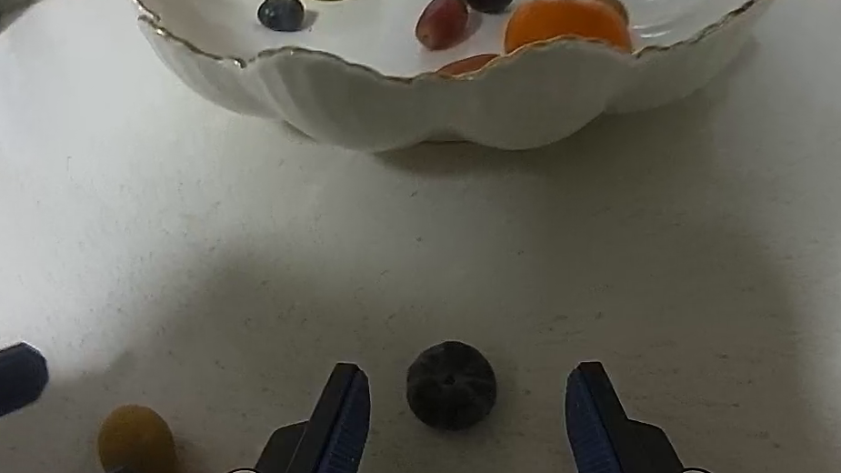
Question: If this photo were flipped top-to-bottom, on which side of centre would the orange fruit near 552,17 be: left or right?
Answer: right

Question: Which image half, left or right, should the arm drop a lid in so it is on the other side from the orange fruit near 552,17?
Answer: left

